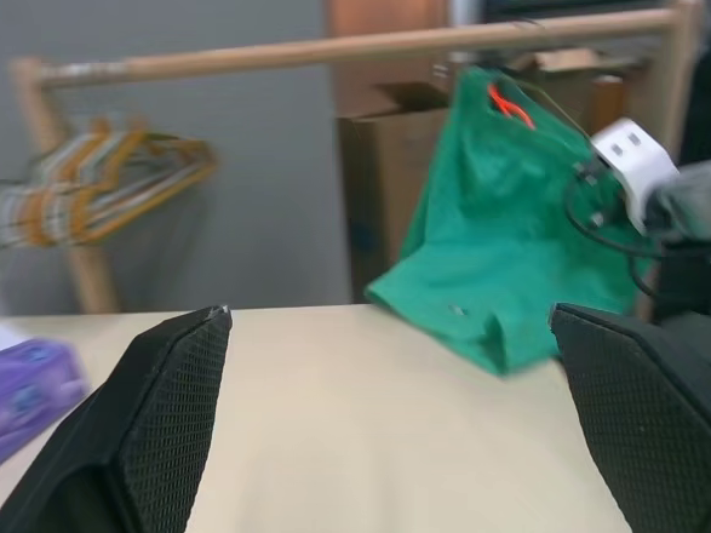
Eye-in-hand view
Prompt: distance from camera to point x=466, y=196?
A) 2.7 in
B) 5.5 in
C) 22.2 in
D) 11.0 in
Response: C

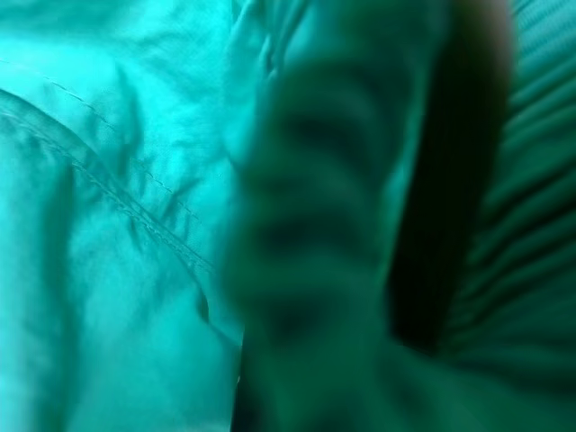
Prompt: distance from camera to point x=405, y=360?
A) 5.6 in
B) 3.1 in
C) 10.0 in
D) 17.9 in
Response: B

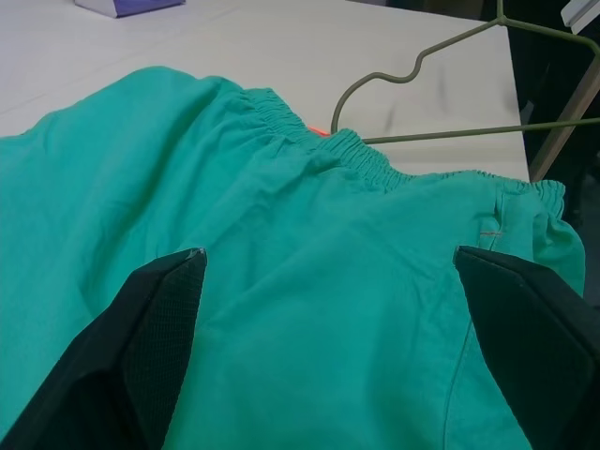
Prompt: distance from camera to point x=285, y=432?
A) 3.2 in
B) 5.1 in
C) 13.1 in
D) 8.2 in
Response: B

